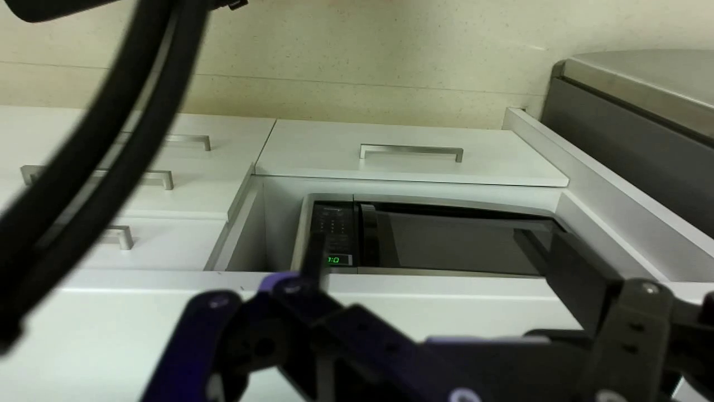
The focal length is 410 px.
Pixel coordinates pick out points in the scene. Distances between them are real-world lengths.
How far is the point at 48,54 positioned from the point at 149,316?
975mm

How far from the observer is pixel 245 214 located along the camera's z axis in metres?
0.690

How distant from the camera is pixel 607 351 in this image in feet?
0.273

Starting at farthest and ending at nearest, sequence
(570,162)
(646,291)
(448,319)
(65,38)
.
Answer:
(65,38) > (570,162) > (448,319) > (646,291)

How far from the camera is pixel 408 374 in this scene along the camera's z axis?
0.247 ft

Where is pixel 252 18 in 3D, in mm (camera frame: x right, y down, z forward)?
(-281, -482, 1071)

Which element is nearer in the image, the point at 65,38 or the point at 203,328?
the point at 203,328

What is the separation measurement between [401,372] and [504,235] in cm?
73.9

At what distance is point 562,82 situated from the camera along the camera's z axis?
1153mm

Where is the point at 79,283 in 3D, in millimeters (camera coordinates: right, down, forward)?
(-308, 89, 450)

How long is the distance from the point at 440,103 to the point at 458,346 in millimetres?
1176

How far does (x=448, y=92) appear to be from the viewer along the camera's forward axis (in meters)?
1.192

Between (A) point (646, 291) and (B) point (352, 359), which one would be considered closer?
(B) point (352, 359)

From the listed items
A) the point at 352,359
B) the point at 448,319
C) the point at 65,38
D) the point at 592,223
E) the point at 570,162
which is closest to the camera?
the point at 352,359

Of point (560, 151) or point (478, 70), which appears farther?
point (478, 70)

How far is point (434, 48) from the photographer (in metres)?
1.132

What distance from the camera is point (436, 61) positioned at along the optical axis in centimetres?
115.0

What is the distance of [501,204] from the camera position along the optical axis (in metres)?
0.870

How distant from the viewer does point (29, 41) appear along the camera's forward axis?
1.047 m

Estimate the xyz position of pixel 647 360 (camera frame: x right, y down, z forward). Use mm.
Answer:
(57, 31, 81)

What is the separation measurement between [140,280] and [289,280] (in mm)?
410

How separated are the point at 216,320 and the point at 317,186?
28.44 inches

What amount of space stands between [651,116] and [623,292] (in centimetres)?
93.1
